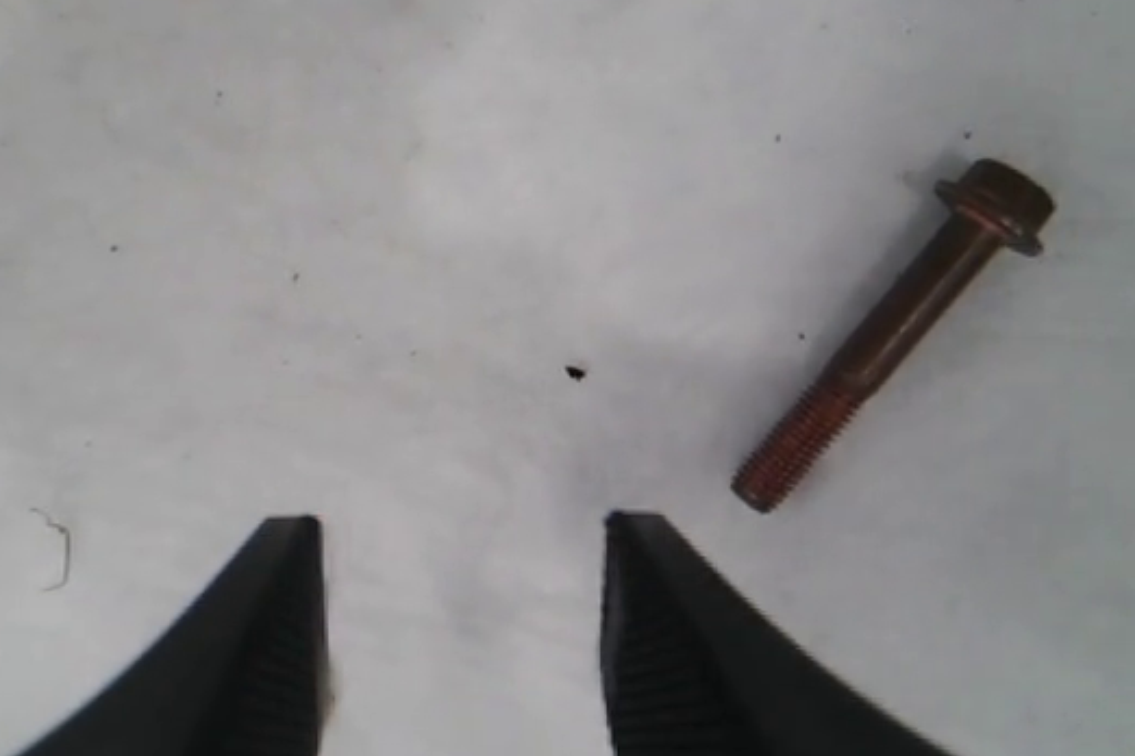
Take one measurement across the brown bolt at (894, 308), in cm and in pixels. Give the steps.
True size ~ 6.5 cm
Edge pixels: (761, 439), (1029, 178)
Size in the image = sqrt((1029 - 761)**2 + (439 - 178)**2) = 374 px
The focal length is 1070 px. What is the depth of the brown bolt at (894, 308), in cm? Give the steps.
Depth = focal length * true size / size in the image = 1070 * 6.5 / 374 = 18.6 cm
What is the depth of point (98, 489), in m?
0.24
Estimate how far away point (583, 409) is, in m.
0.21
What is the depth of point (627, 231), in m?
0.21
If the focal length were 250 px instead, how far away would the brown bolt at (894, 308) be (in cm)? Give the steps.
Depth = focal length * true size / size in the image = 250 * 6.5 / 374 = 4.3 cm
